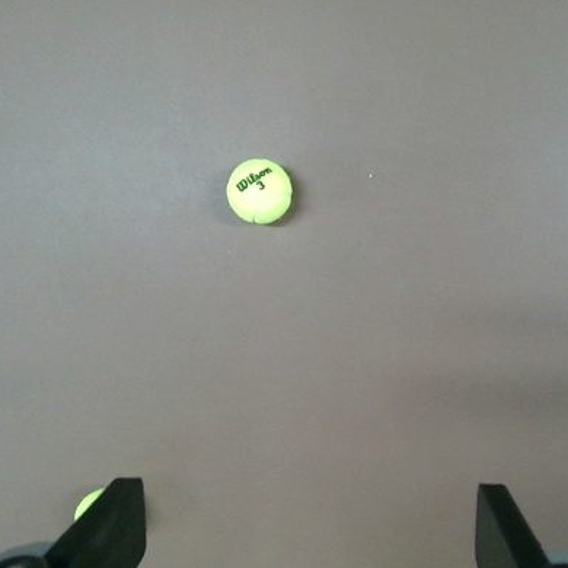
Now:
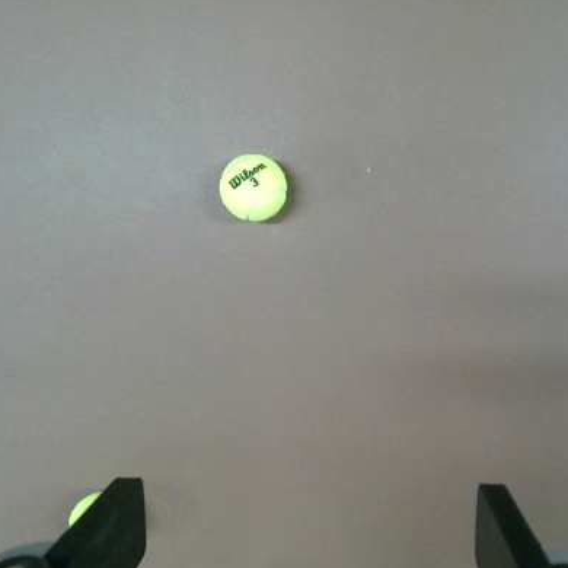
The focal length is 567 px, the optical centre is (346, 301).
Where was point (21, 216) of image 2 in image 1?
[32, 217]
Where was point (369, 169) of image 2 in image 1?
[371, 175]
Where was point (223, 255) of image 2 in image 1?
[229, 257]
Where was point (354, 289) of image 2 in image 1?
[356, 290]
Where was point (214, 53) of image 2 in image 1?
[223, 62]
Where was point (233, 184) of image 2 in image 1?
[240, 187]
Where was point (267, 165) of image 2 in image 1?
[273, 169]
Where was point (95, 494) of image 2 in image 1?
[96, 493]
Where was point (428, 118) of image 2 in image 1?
[429, 126]
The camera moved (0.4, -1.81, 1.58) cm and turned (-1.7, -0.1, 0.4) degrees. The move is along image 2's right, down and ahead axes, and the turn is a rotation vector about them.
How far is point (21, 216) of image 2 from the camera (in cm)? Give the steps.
In image 1: (32, 217)
Lens distortion: small
With the camera's turn undone = (32, 217) rotated by (1.7, 0.1, -0.4) degrees = (31, 202)
Shift in y = 202 - 216 = -14 px
Pixels from centre = 202 - 301 = -99 px
Depth = (focal length * move down - pixels from centre * move ahead) / shift = (567 * (-1.81) - (-99) * 1.58) / (-14) = (-1026.27 - (-156.42)) / (-14) = -869.85 / (-14) = 62.1 cm
